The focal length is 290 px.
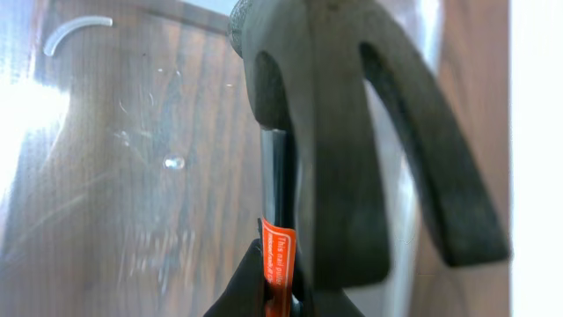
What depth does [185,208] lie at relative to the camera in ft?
0.594

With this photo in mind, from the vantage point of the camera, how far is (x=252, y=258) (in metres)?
0.078

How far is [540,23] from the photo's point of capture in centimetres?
27.1

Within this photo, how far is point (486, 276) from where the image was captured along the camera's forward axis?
0.289 m

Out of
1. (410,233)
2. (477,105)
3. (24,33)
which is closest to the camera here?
(24,33)

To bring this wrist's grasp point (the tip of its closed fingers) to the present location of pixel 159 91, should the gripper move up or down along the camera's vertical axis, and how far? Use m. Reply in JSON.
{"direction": "up", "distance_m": 0.075}

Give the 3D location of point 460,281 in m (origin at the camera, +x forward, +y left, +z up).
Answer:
(0.276, -0.177, -0.121)

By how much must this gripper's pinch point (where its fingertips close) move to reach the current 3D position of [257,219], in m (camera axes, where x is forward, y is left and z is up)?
(0.104, 0.015, -0.009)

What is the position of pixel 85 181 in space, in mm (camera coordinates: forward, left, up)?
(161, 110, -14)

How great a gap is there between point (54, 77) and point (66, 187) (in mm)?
61

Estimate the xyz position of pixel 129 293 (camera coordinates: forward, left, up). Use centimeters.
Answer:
(17.0, 9.0, -8.2)

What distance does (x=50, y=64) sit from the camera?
0.153m

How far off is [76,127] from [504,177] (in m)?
0.376

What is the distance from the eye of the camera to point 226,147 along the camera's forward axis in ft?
0.621

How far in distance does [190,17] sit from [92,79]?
0.069m

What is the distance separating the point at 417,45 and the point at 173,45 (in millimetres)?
201

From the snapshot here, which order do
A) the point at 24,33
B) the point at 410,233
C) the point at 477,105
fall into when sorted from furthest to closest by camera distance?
the point at 477,105 → the point at 410,233 → the point at 24,33

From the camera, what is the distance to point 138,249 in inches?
6.76

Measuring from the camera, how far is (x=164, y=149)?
0.176 meters

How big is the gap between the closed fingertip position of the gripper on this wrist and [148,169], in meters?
0.114

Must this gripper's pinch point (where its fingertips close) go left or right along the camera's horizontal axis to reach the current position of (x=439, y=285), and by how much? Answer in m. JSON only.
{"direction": "right", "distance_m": 0.151}

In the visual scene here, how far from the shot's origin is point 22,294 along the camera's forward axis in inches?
5.98

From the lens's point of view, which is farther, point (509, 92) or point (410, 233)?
point (509, 92)

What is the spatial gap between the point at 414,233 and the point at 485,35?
20.6cm

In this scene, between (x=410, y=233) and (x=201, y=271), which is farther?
(x=410, y=233)

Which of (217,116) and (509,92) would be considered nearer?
(217,116)

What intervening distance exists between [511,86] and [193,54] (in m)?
0.316
